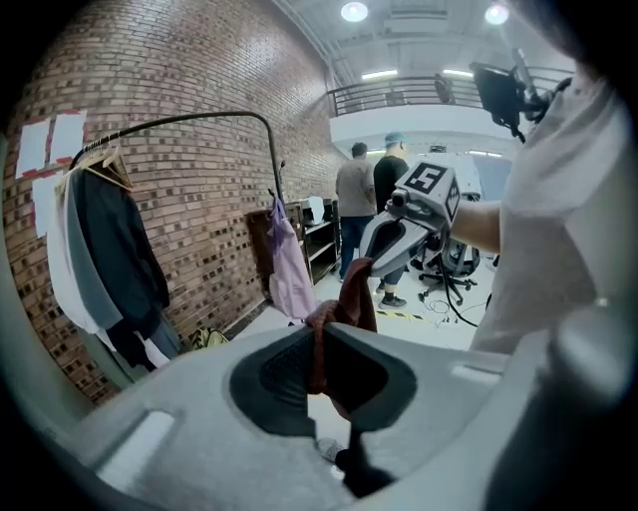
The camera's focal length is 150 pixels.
- Relative to the surface at <297, 209>, how far back does the surface at <310, 144> sit? Reply in plain English.
- From the viewpoint, the surface at <310, 144> is farther than the surface at <297, 209> by approximately 0.93 m.
- What's the distance between the surface at <404, 306> and the surface at <310, 144>? Reply in plain English.
- The straight-line distance between the surface at <404, 306> and the surface at <310, 144> is 2.77 m.
- Tell me how far into the scene the surface at <383, 146> sits, measured from the camera. Reply in plain English.
- From where the picture was taken, the surface at <383, 146> is about 3.25 m away.
